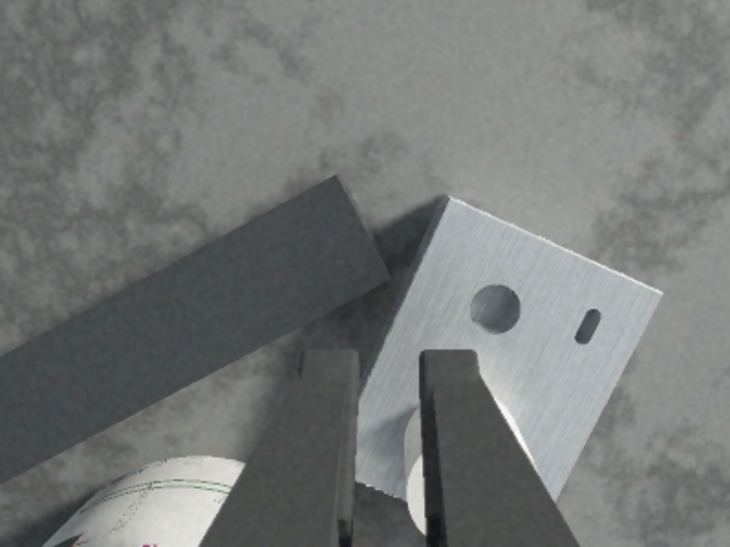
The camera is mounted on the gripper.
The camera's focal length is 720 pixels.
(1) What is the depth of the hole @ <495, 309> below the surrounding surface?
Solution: 1.3 centimeters.
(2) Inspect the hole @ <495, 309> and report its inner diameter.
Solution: 1.3 centimeters.
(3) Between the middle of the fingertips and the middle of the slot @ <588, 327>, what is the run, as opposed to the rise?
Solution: 5.3 centimeters.
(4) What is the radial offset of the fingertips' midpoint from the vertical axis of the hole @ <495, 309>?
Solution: 2.8 centimeters.
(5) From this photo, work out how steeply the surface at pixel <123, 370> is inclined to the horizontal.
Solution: 0 deg.
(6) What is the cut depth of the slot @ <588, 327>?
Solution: 0.7 centimeters.
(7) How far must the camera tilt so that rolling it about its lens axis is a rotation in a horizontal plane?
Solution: 9 deg.
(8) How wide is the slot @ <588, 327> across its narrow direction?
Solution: 0.4 centimeters.
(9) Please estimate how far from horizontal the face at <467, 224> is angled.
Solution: 0 deg.
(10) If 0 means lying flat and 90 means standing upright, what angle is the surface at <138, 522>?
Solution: 89 deg.
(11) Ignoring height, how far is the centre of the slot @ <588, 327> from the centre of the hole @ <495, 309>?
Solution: 2.5 centimeters.
